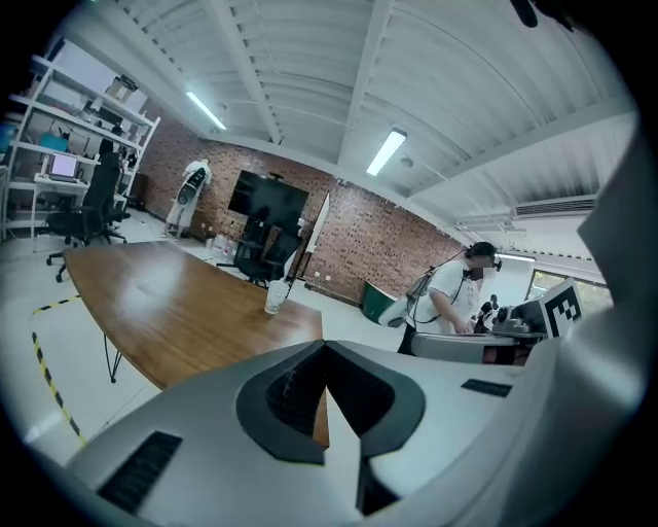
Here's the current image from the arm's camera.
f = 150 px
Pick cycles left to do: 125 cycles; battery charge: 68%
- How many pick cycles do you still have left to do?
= 125 cycles
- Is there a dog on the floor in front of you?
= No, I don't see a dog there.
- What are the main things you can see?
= A wooden table, a white cup, black office chairs, a dark screen, white shelves, a laptop and a person in a cap.
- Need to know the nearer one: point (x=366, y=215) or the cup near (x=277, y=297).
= cup near (x=277, y=297)
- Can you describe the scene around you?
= I'm in a bright indoor workspace with brick walls, a white ceiling and a pale floor. My gripper is in front of a wooden surface, with dark chairs and a wall-side screen beyond it. A person in a cap and a white top is working on the right, and there are tall white shelves on the left.
